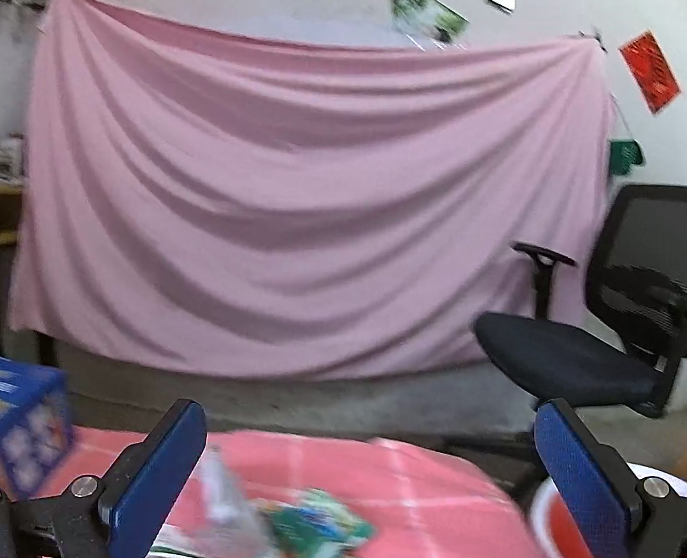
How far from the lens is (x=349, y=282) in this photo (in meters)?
1.06

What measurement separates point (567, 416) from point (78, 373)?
140.8cm

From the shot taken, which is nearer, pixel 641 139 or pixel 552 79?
pixel 552 79

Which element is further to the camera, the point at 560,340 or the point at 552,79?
the point at 552,79

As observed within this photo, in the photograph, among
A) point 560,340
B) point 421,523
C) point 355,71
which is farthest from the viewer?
point 355,71

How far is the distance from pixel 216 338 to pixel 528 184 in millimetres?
1010

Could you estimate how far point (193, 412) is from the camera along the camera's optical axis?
101 mm

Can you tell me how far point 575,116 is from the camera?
40.83 inches

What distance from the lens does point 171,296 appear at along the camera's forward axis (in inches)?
39.10

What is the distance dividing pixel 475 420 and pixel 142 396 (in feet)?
3.76

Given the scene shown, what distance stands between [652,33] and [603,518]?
199.2cm

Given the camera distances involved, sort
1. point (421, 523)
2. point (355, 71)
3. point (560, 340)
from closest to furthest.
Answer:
point (421, 523) → point (560, 340) → point (355, 71)

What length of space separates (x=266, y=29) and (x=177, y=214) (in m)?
0.59

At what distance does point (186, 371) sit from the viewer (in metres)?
1.01

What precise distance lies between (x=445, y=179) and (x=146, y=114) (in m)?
0.84

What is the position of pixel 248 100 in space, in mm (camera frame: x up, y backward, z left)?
(467, -931, 253)

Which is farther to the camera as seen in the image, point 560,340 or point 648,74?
point 648,74

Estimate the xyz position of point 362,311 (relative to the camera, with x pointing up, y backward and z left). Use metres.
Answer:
(-0.089, -1.070, -0.052)

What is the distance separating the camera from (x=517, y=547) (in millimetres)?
243

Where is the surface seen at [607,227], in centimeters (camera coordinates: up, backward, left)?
(16.2, -96.7, -78.1)

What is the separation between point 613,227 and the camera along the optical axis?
37.55 inches

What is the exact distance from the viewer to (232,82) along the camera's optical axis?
2.975ft

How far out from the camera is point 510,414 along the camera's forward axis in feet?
4.25
